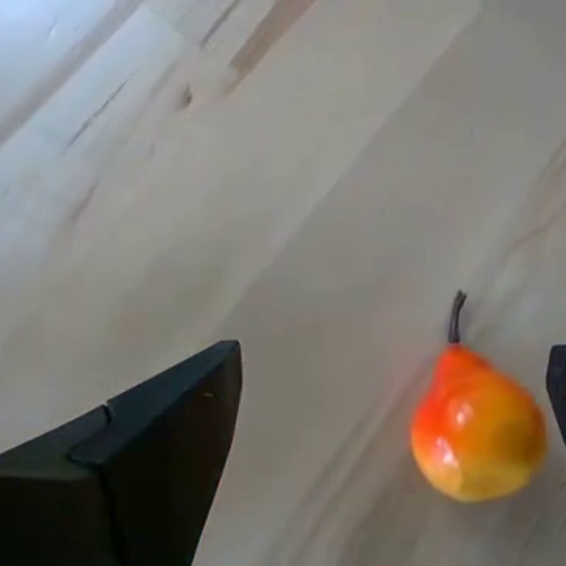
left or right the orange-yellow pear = Right
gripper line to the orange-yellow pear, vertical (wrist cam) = Down: 1.1 cm
